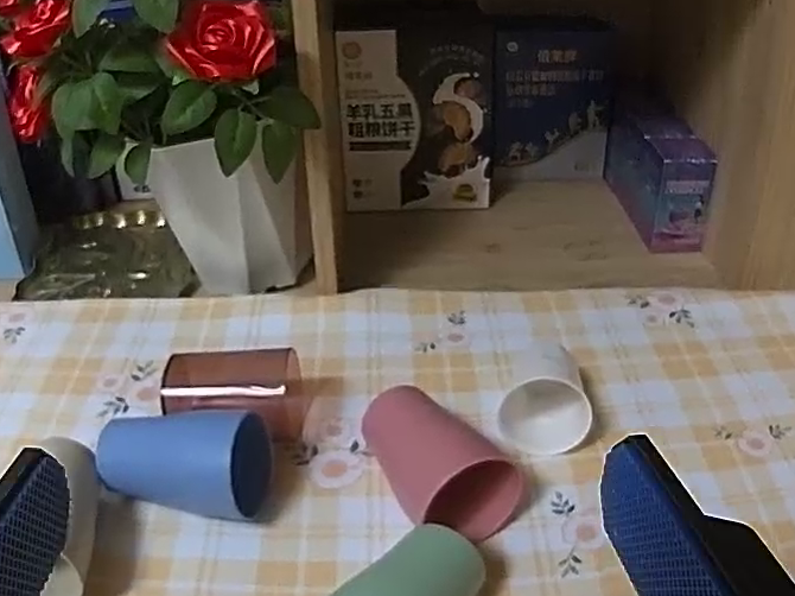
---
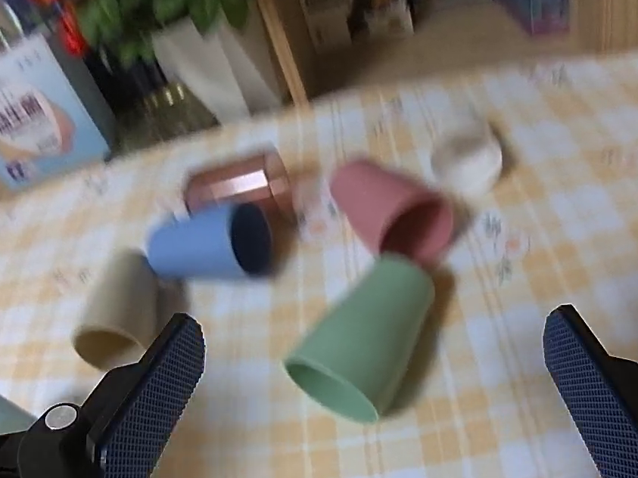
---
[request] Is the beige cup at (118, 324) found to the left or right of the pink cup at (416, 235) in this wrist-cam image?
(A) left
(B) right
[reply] A
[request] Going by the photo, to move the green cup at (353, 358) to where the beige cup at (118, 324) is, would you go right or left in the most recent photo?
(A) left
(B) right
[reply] A
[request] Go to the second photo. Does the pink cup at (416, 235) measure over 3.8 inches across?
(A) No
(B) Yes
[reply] A
